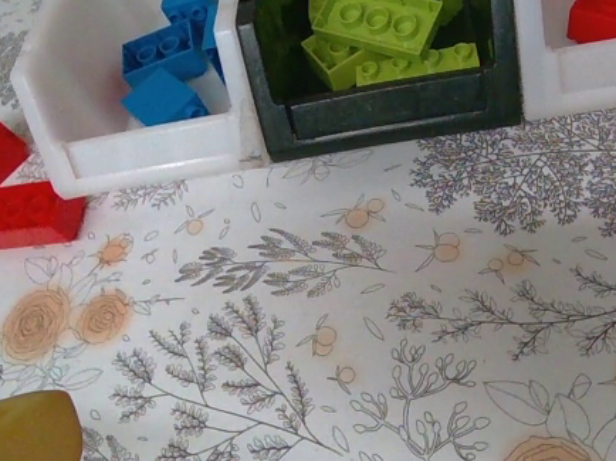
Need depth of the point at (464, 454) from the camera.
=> ~21.0 centimetres
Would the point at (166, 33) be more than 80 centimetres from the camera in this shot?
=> no
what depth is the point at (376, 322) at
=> ~24.5 centimetres
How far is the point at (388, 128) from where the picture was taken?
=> ~25.4 centimetres
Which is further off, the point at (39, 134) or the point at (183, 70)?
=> the point at (183, 70)
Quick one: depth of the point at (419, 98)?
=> ~24.6 centimetres
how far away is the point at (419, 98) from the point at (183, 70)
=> ~16.6 centimetres
